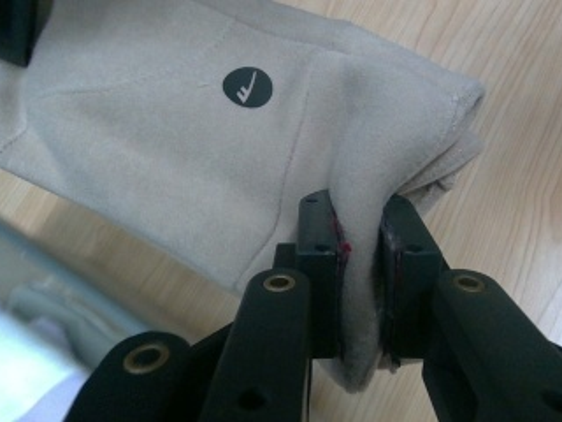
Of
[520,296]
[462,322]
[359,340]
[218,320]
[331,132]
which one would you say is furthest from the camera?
[218,320]

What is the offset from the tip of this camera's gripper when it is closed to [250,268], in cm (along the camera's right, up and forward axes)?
(-2.9, -1.0, 0.6)

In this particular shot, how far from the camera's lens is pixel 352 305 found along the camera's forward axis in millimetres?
90

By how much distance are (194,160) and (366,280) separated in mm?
73

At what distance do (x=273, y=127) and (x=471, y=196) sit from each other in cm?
14.3

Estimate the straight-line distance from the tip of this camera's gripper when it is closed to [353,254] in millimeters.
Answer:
22

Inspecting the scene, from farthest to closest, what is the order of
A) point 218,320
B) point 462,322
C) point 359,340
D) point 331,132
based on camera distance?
point 218,320 > point 331,132 > point 359,340 > point 462,322

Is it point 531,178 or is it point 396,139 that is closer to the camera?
point 396,139

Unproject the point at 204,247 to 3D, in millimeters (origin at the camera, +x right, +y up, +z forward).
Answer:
(-24, -12, 126)

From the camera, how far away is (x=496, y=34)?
0.245 meters

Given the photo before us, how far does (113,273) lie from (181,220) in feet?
0.611

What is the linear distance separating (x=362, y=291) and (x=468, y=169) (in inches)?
6.50

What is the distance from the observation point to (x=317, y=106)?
123mm

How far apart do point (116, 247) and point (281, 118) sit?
0.218 m

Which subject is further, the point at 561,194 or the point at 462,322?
the point at 561,194

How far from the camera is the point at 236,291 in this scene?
0.388 feet

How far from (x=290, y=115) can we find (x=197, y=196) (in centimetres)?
4.1

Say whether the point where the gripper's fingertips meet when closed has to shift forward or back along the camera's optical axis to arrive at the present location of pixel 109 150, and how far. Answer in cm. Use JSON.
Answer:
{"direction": "forward", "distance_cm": 2.5}

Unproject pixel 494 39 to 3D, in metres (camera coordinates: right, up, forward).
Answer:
(0.144, 0.116, 0.244)

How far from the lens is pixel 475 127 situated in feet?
0.744

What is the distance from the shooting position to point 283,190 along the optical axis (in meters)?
0.121

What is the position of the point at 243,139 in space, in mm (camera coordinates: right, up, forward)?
(-12, 24, 130)

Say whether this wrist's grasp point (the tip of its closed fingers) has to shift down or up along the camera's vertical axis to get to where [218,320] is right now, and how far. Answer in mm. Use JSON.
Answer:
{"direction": "down", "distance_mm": 61}

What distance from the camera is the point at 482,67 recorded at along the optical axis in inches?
9.45

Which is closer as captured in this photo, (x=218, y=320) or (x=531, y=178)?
(x=531, y=178)

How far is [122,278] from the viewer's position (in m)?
0.284

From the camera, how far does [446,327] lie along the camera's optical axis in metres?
0.062
